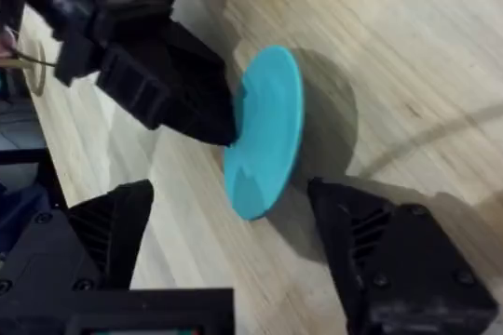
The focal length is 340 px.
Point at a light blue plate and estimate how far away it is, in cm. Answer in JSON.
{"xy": [260, 157], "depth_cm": 22.2}
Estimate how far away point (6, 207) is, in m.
1.459
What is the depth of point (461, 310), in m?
0.100
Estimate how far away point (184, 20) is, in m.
0.317
